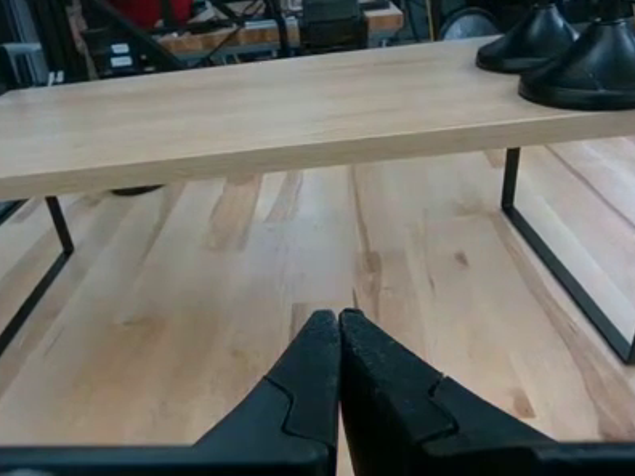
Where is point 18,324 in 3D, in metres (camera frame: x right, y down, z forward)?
(-0.222, 0.064, 0.376)

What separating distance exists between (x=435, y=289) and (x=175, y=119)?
0.209 meters

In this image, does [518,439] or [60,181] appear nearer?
[518,439]

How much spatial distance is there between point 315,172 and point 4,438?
0.387 m

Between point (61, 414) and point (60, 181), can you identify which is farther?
point (61, 414)

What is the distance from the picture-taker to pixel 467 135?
22.5cm

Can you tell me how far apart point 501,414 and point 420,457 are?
0.013m

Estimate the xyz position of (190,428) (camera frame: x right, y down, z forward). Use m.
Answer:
(-0.070, 0.104, 0.281)

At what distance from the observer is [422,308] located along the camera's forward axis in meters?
0.355

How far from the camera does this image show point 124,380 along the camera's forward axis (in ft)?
1.043

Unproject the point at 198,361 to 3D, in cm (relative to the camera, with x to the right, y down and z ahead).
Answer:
(-7.6, 7.8, 32.7)

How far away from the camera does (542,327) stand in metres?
0.327

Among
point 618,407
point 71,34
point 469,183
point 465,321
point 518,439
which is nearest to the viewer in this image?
point 518,439

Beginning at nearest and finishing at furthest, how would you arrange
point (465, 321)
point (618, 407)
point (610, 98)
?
point (610, 98), point (618, 407), point (465, 321)

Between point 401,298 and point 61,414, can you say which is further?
point 401,298

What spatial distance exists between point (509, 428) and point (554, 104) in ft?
0.675

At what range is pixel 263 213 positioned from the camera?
0.498 metres

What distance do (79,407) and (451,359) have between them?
0.727 feet

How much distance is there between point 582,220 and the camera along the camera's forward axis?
1.419 ft

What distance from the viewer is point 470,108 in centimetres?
24.4

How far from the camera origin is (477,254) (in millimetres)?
405

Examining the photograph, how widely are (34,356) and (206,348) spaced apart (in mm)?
120

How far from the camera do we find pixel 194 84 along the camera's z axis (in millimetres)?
346
